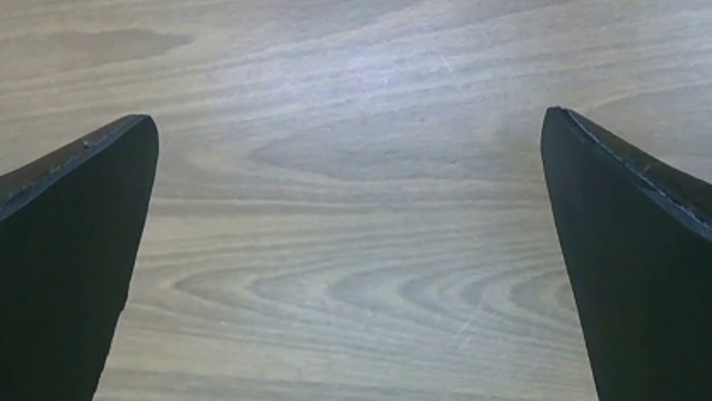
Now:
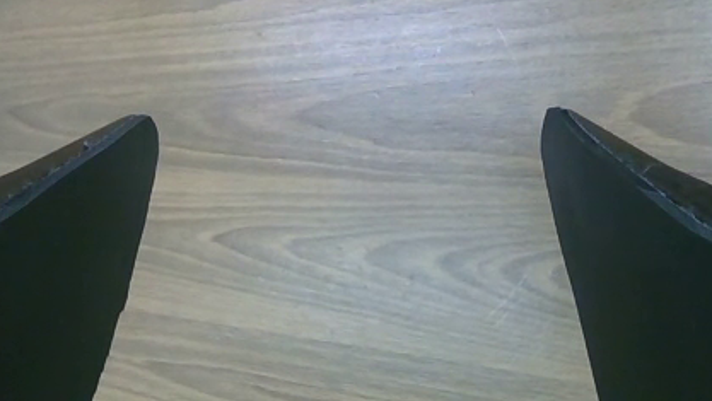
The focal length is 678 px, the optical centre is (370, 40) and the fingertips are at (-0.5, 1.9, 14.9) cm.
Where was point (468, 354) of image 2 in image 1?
[434, 381]
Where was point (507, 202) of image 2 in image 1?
[462, 225]
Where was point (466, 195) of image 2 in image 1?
[422, 222]
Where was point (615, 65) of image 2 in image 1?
[555, 84]
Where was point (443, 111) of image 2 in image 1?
[394, 140]
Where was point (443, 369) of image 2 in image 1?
[410, 399]
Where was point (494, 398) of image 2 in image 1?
out of view
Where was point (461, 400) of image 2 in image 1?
out of view
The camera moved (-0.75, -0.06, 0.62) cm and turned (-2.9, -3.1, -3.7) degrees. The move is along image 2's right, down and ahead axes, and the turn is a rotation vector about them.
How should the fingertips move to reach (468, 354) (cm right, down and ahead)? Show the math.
Same point in image 1: (434, 381)
Lens distortion: small
Corrected for the turn = (434, 381) rotated by (2.9, 3.1, 3.7) degrees = (449, 345)
Parallax in x = 449 - 468 = -19 px
Pixels from centre = 449 - 370 = 79 px
Depth = (focal length * move right - pixels from centre * move ahead) / parallax = (678 * (-0.75) - 79 * 0.62) / (-19) = (-508.5 - 48.98) / (-19) = -557.48 / (-19) = 29.3 cm
Right of the camera = (x - centre x) * depth / focal length = (468 - 370) * 29.3 / 678 = 4.2 cm
Down from the camera = (y - centre y) * depth / focal length = (354 - 40) * 29.3 / 678 = 13.6 cm
From the fingertips = (right, down, depth) - fingertips = (4.2, 13.6, 29.3) - (-0.5, 1.9, 14.9) = (4.7, 11.7, 14.4) cm
Between the fingers? no
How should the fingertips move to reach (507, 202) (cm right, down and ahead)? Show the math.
Same point in image 1: (462, 225)
Lens distortion: small
Corrected for the turn = (462, 225) rotated by (2.9, 3.1, 3.7) degrees = (487, 197)
Parallax in x = 487 - 507 = -20 px
Pixels from centre = 487 - 370 = 117 px
Depth = (focal length * move right - pixels from centre * move ahead) / parallax = (678 * (-0.75) - 117 * 0.62) / (-20) = (-508.5 - 72.54) / (-20) = -581.04 / (-20) = 29.1 cm
Right of the camera = (x - centre x) * depth / focal length = (507 - 370) * 29.1 / 678 = 5.9 cm
Down from the camera = (y - centre y) * depth / focal length = (202 - 40) * 29.1 / 678 = 7.0 cm
From the fingertips = (right, down, depth) - fingertips = (5.9, 7.0, 29.1) - (-0.5, 1.9, 14.9) = (6.4, 5.1, 14.2) cm
Between the fingers? no
